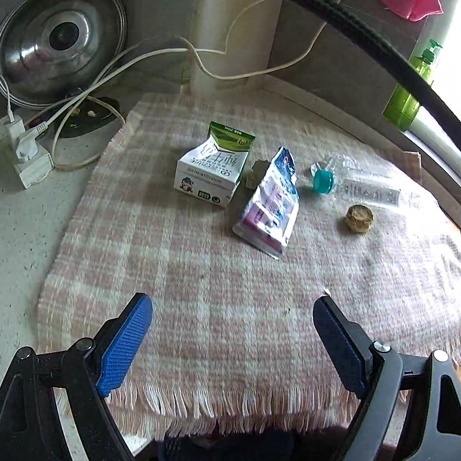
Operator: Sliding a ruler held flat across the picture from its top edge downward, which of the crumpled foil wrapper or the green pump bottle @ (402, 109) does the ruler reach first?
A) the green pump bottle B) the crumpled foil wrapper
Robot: A
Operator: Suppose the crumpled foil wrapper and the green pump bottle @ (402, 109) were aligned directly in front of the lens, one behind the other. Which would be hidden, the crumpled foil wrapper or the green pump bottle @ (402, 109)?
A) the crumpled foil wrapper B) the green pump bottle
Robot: B
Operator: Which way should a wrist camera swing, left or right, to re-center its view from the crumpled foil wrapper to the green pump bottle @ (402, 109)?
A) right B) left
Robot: A
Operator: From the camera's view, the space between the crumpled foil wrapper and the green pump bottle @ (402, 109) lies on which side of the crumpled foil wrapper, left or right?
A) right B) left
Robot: A
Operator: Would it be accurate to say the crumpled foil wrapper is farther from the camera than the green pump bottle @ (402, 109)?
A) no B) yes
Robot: A
